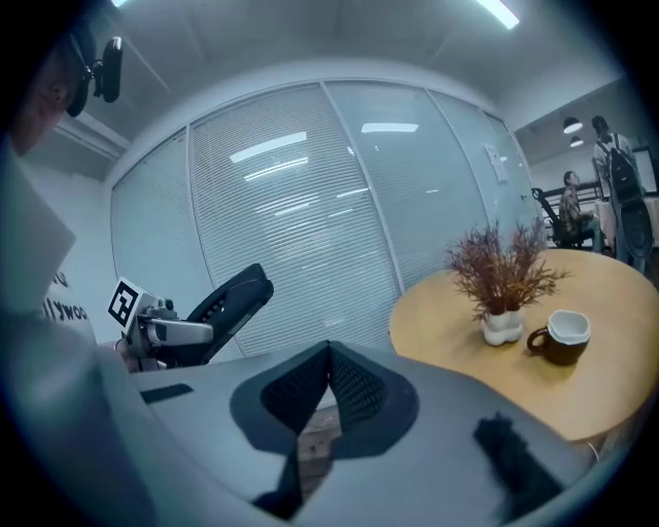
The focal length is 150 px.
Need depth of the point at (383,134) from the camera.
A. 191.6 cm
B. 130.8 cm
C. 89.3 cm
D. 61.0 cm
C.
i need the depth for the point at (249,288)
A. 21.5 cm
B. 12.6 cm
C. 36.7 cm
A.
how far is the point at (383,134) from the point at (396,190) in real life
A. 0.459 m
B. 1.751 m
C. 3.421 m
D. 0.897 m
A.
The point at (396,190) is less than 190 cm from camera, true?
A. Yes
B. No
A.
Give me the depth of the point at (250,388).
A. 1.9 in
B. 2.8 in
A.
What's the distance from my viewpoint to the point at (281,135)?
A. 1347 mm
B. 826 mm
B.
